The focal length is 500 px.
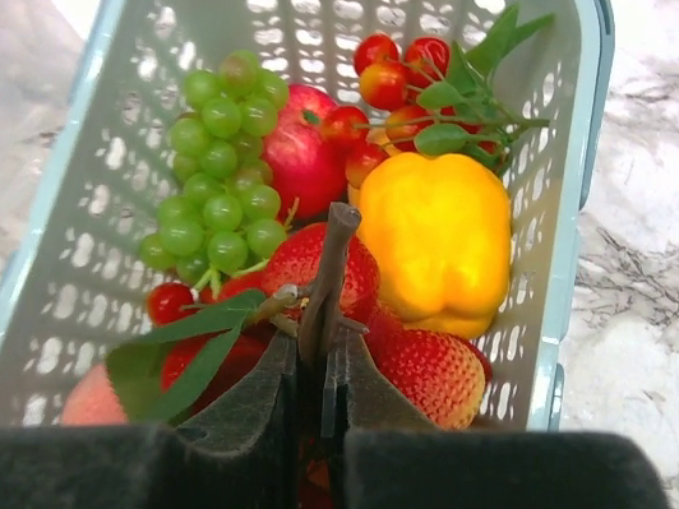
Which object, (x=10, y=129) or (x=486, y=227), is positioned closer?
(x=486, y=227)

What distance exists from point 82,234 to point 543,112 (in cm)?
19.7

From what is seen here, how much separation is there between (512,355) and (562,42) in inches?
4.91

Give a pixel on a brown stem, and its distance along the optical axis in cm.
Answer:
(329,265), 10.9 cm

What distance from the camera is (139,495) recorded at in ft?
0.116

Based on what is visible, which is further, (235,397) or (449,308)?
(449,308)

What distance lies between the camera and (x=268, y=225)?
0.234 meters

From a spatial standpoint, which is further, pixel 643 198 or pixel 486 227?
pixel 643 198

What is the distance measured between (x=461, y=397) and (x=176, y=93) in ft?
0.647

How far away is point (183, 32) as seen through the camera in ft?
0.799

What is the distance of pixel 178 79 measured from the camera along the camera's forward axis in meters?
0.249

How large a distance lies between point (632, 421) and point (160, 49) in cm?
34.5

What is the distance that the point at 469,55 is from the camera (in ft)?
0.732

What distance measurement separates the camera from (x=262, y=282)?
16.0 centimetres

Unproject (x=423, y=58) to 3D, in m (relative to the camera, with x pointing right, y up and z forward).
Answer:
(0.040, 0.095, 0.245)

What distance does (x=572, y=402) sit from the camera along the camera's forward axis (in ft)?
1.041

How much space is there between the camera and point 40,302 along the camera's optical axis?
188 millimetres

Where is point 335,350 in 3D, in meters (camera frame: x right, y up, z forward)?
(-0.001, -0.023, 0.121)
